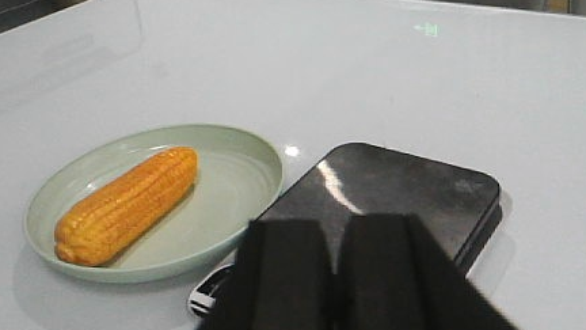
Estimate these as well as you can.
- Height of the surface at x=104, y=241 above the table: 29 millimeters
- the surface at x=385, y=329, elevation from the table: 244 millimeters
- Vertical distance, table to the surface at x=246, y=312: 247 millimeters
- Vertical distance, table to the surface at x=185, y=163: 36 millimeters
